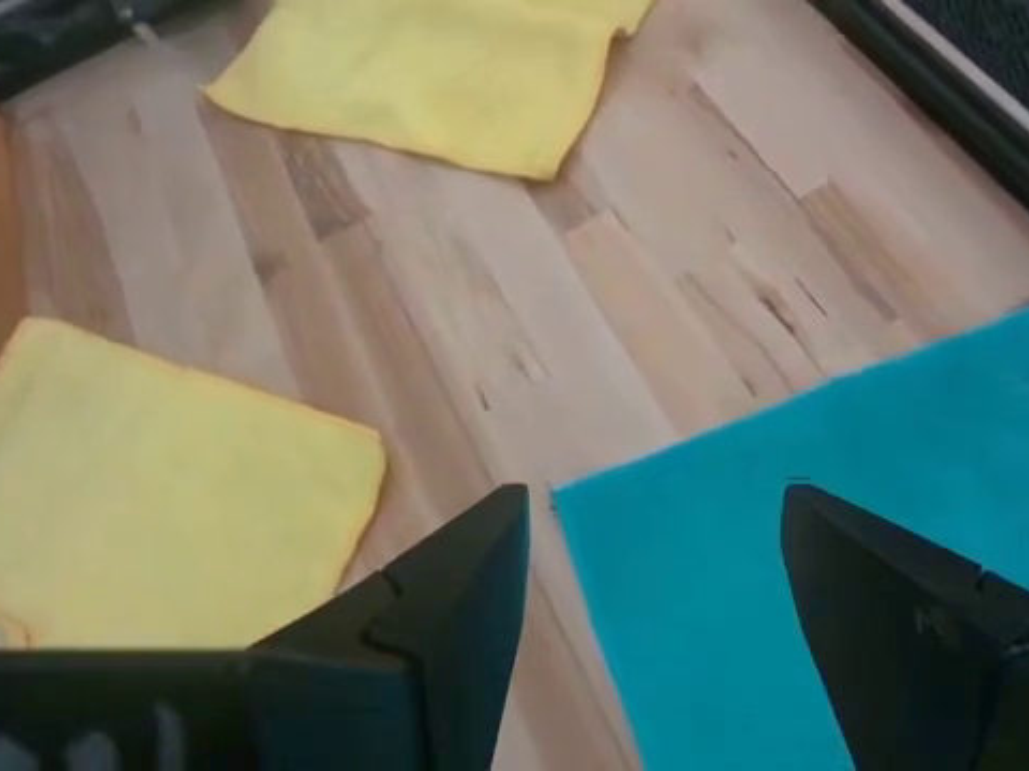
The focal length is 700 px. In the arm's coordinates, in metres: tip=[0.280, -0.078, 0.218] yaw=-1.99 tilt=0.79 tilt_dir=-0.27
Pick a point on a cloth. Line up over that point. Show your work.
Cloth: at (455, 82)
Where the gripper would land: (690, 633)
Offset right in the image ≈ -0.139 m
Offset up in the image ≈ 0.356 m
Image right, in the arm's axes = (cos(yaw), sin(yaw)) = (cos(-1.99), sin(-1.99)) = (-0.407, -0.913)
Image up, in the arm's axes = (-sin(yaw), cos(yaw)) = (0.913, -0.407)
Move = offset right × image right + offset up × image up = -0.139 × (-0.407, -0.913) + 0.356 × (0.913, -0.407) = (0.382, -0.018) m
Goal = tip + move = (0.280, -0.078) + (0.382, -0.018) = (0.662, -0.096) m
Length of the move = √(0.382² + (-0.018)²) = 0.382 m
Lined up to begin with (within 0.02 m)? 0.382 ≥ 0.02, so no
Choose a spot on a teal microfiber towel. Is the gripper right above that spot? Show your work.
Teal microfiber towel: at (1004, 440)
Where the gripper would land: (690, 633)
Offset right in the image ≈ 0.153 m
Offset up in the image ≈ 0.085 m
Image right, in the arm's axes = (cos(yaw), sin(yaw)) = (cos(-1.99), sin(-1.99)) = (-0.407, -0.913)
Image up, in the arm's axes = (-sin(yaw), cos(yaw)) = (0.913, -0.407)
Move = offset right × image right + offset up × image up = 0.153 × (-0.407, -0.913) + 0.085 × (0.913, -0.407) = (0.015, -0.174) m
Goal = tip + move = (0.280, -0.078) + (0.015, -0.174) = (0.295, -0.252) m
Length of the move = √(0.015² + (-0.174)²) = 0.175 m
Lined up (within 0.02 m)? 0.175 ≥ 0.02, so no
